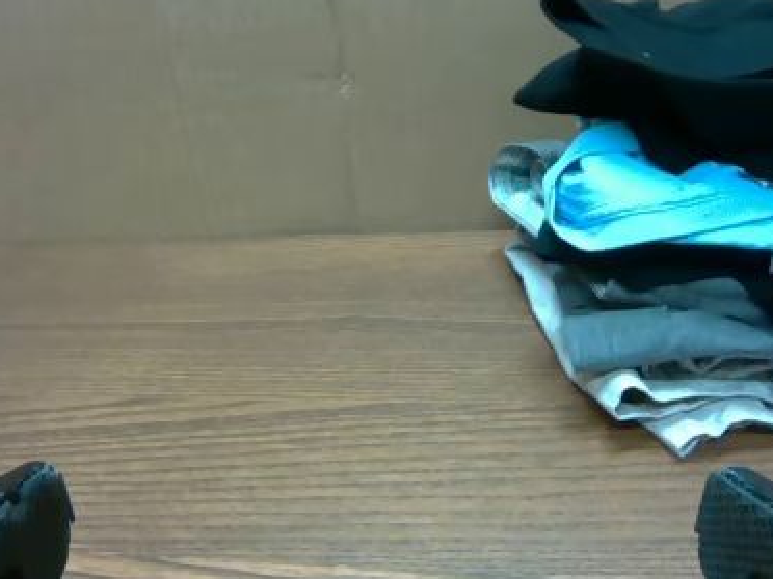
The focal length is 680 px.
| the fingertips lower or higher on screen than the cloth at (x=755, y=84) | Lower |
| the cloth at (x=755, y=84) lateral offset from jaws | Right 16.1 cm |
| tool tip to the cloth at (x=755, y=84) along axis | 22.6 cm |
